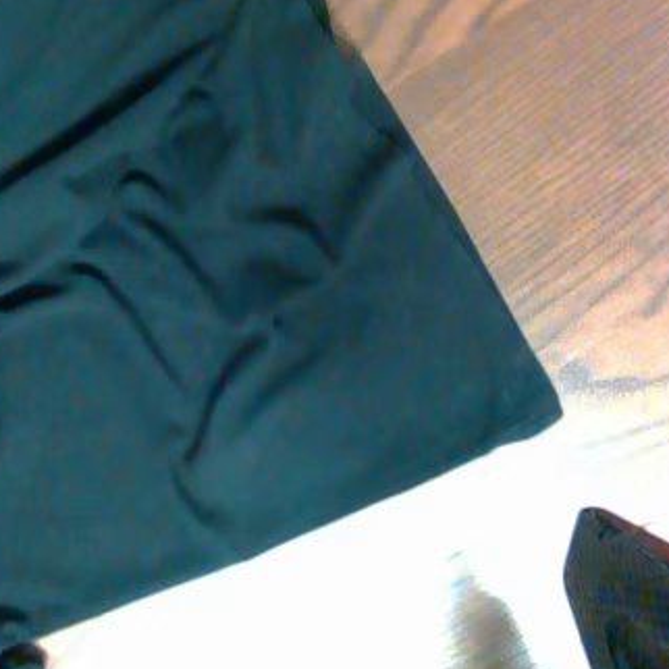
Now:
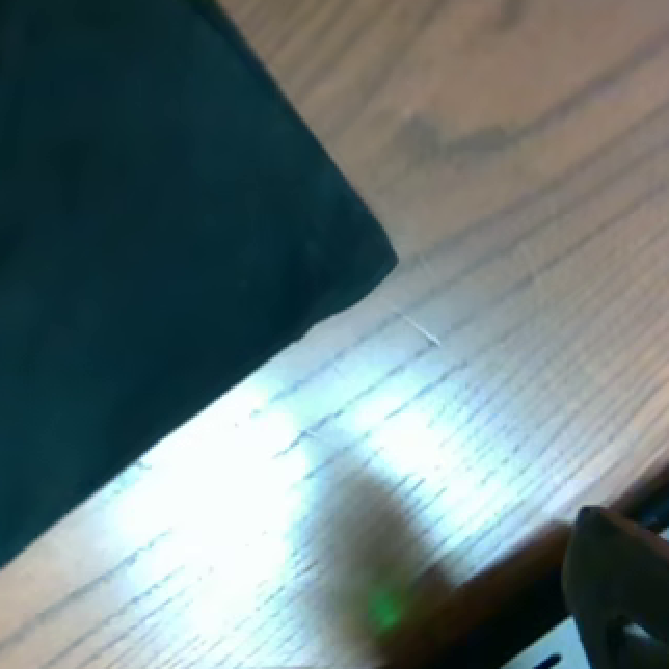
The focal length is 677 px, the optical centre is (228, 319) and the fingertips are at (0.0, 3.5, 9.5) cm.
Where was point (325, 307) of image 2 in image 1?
[509, 435]
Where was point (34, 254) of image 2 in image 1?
[326, 373]
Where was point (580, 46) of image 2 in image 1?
out of view
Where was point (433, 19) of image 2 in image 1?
[598, 303]
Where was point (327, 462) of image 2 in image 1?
[470, 577]
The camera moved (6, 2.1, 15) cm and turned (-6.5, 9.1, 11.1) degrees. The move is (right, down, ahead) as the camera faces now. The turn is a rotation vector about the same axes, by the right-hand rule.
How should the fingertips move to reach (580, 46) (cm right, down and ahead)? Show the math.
Same point in image 1: out of view, so can't triangulate
Depth by eye ≈ 24.4 cm
Right of the camera = (x - centre x) · depth / focal length = (580 - 228) · 24.4 / 677 = 12.7 cm
Down from the camera = (y - centre y) · depth / focal length = (46 - 319) · 24.4 / 677 = -9.8 cm
Offset = (right, down, depth) - fingertips = (12.7, -9.8, 24.4) - (0.0, 3.5, 9.5) = (12.7, -13.3, 14.9) cm
Would closing now pinch that exact spot? no
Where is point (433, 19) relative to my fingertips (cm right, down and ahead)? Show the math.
Same point in image 1: (598, 303)
Lens distortion: small
With the camera's turn undone = (598, 303) rotated by (6.5, -9.1, -11.1) degrees = (457, 172)
Shift in y = 172 - 19 = 153 px
Pixels from centre = 172 - 319 = -147 px
Depth = (focal length · move down - pixels from centre · move ahead) / shift = (677 · 2.1 - (-147) · 15) / 153 = (1421.7 - (-2205)) / 153 = 3626.7 / 153 = 23.7 cm
Right of the camera = (x - centre x) · depth / focal length = (433 - 228) · 23.7 / 677 = 7.2 cm
Down from the camera = (y - centre y) · depth / focal length = (19 - 319) · 23.7 / 677 = -10.5 cm
Offset = (right, down, depth) - fingertips = (7.2, -10.5, 23.7) - (0.0, 3.5, 9.5) = (7.2, -14.0, 14.2) cm
Would closing now pinch that exact spot? no
